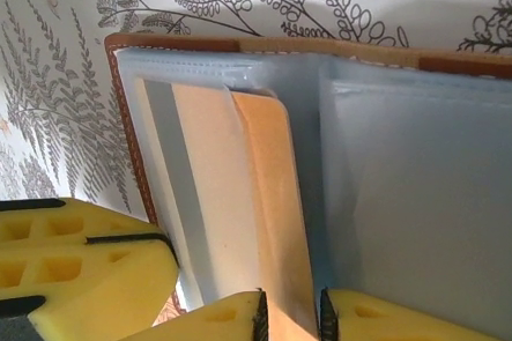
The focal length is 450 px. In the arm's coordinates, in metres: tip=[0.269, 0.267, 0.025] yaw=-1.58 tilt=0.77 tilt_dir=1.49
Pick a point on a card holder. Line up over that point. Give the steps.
Card holder: pixel (495, 231)
Spot straight below the gripper: (300, 306)
Offset right in the picture ≈ 0.034 m
Offset up in the picture ≈ 0.031 m
Picture right, in the arm's axes = (cos(yaw), sin(yaw)) = (cos(-1.58), sin(-1.58)) = (-0.009, -1.000)
Picture up, in the arm's axes = (-sin(yaw), cos(yaw)) = (1.000, -0.009)
Move = offset right * picture right + offset up * picture up = 0.034 * (-0.009, -1.000) + 0.031 * (1.000, -0.009) = (0.031, -0.034) m
Target = tip + move = (0.269, 0.267) + (0.031, -0.034) = (0.300, 0.233) m
Length of the move = sqrt(0.031^2 + (-0.034)^2) = 0.046 m
Lined up before the move (within 0.02 m)? 0.046 >= 0.02, so no
